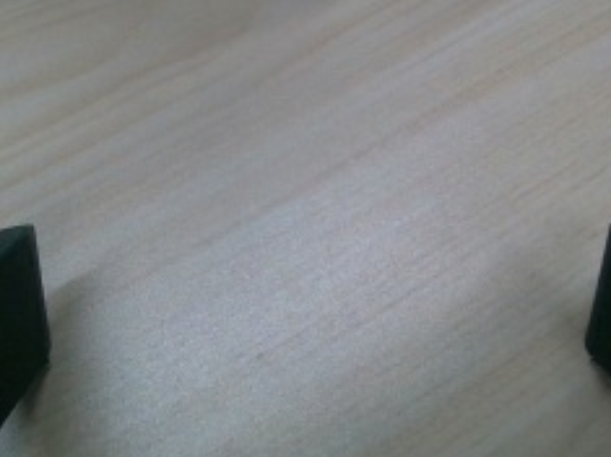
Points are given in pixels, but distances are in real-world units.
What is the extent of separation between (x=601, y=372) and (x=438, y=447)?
0.03 m

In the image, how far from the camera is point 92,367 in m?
0.09

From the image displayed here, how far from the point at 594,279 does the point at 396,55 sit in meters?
0.06

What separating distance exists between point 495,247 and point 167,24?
0.08 m

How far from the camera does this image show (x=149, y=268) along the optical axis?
99 mm

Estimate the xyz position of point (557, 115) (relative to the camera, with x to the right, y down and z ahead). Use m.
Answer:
(0.052, -0.024, 0.121)

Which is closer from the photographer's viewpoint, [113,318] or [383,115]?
[113,318]

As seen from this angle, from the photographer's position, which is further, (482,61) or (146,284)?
(482,61)

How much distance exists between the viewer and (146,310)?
9.6 cm

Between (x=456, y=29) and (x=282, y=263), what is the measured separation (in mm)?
69

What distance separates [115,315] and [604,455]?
82 millimetres

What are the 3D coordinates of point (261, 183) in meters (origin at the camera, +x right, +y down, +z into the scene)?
(-0.009, -0.009, 0.108)

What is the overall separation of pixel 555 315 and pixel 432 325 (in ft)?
0.07

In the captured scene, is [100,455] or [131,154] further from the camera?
[131,154]

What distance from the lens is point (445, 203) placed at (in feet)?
0.36

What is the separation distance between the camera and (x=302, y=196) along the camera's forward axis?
0.11 meters

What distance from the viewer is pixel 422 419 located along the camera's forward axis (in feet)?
0.30

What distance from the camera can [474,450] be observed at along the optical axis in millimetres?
91

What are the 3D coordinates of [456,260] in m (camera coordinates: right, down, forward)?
(0.027, 0.006, 0.105)

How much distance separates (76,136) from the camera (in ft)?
0.36

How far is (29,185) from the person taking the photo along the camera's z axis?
104mm
